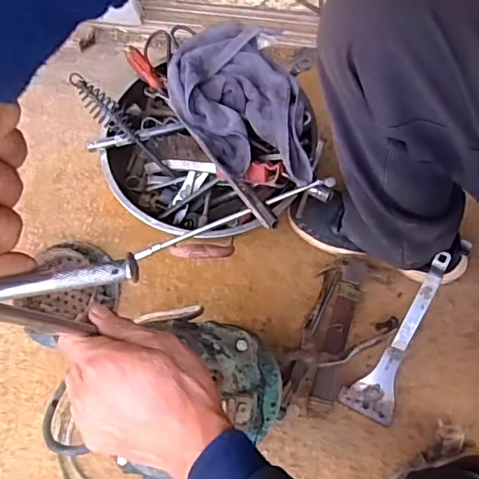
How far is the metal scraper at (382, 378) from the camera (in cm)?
75.5
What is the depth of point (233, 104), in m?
0.689
